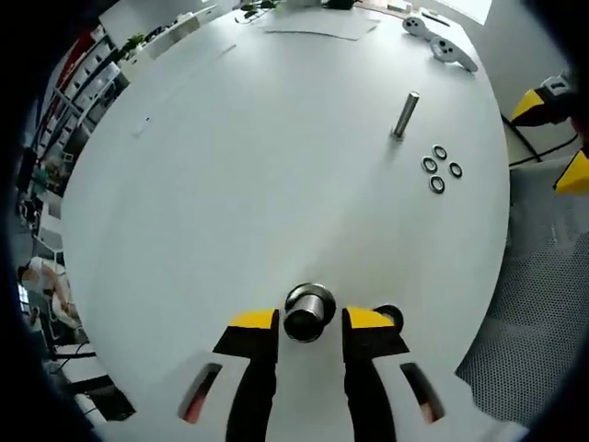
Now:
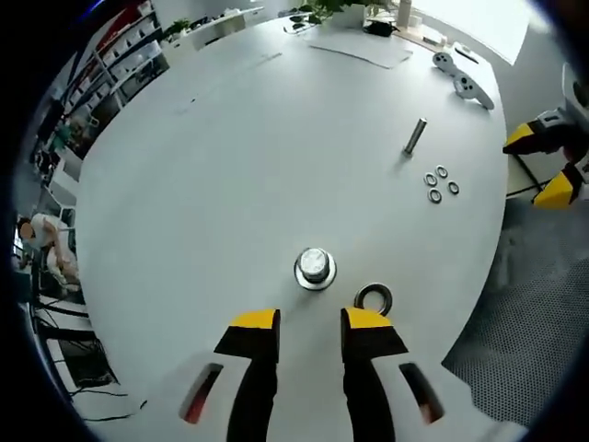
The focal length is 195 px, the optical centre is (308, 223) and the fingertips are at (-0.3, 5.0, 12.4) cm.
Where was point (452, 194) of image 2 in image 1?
[455, 178]
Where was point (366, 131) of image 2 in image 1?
[345, 116]
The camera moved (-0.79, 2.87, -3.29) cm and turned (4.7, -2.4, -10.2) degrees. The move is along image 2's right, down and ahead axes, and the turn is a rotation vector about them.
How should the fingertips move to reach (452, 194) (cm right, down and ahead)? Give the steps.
Same point in image 1: (455, 178)
Lens distortion: too large to triangulate
Depth by eye ≈ 19.6 cm
Right of the camera ≈ 18.3 cm
Down from the camera ≈ -3.7 cm
Offset = (right, down, depth) - fingertips = (18.3, -3.7, 19.6) - (-0.3, 5.0, 12.4) = (18.6, -8.7, 7.2) cm
Between the fingers? no
